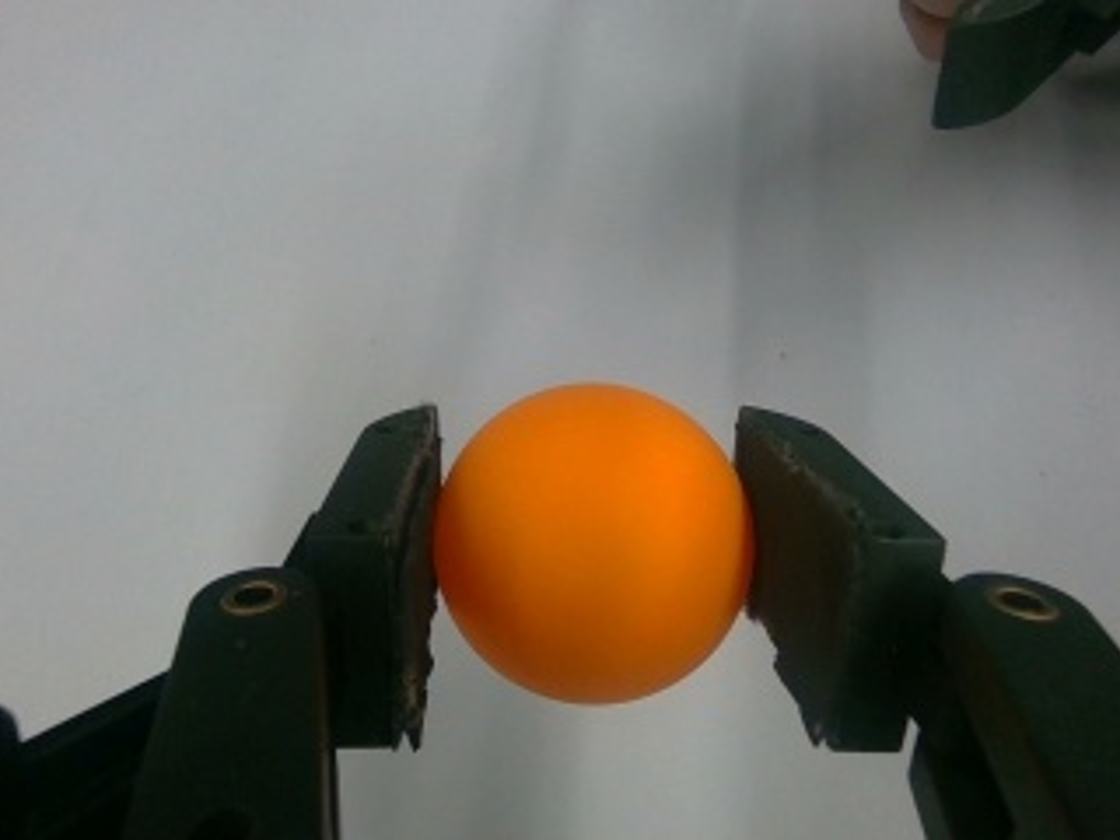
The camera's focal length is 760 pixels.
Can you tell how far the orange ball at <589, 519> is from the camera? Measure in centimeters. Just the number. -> 7.2
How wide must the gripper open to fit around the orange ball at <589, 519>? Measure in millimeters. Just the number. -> 33
